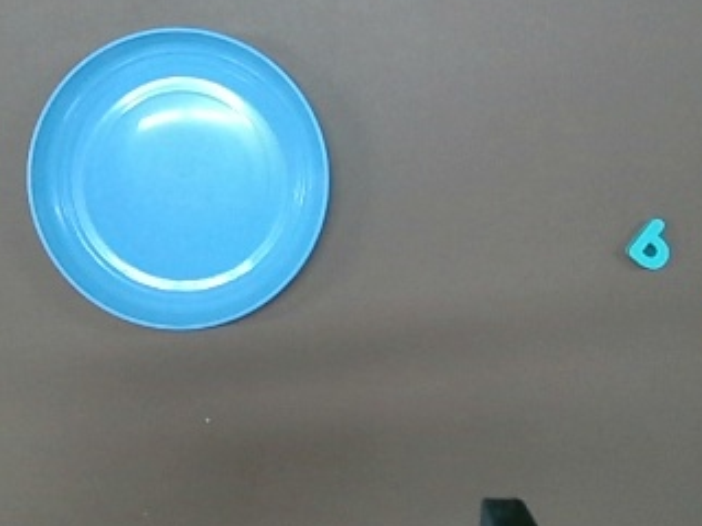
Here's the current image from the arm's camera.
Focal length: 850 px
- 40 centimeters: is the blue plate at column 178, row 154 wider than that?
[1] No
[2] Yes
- [1]
